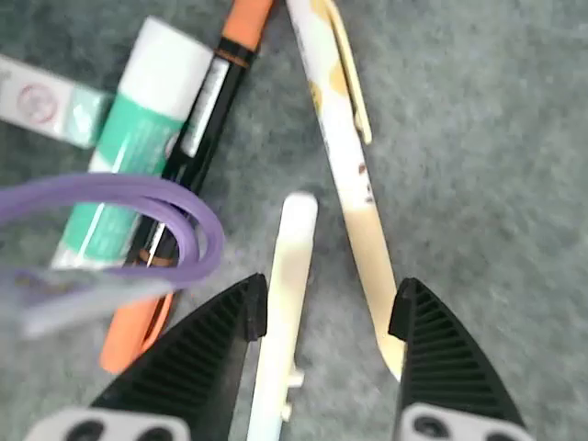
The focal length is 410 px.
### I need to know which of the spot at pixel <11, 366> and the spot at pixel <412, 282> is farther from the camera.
The spot at pixel <11, 366>

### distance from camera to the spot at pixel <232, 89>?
About 13.3 cm

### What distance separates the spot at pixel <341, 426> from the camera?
About 16.3 cm

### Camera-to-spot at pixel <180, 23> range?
About 13.0 cm

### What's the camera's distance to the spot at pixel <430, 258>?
About 15.0 cm

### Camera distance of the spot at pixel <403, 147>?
About 14.1 cm

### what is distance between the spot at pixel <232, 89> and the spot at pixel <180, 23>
About 2.5 cm

